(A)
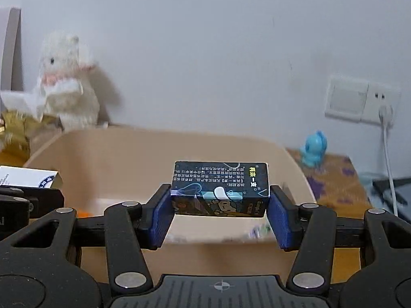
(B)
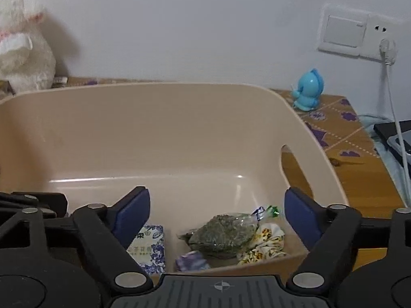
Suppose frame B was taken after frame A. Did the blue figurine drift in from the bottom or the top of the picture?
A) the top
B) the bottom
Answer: B) the bottom
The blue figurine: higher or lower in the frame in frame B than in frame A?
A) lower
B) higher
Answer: B) higher
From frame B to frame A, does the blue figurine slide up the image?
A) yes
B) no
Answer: B) no
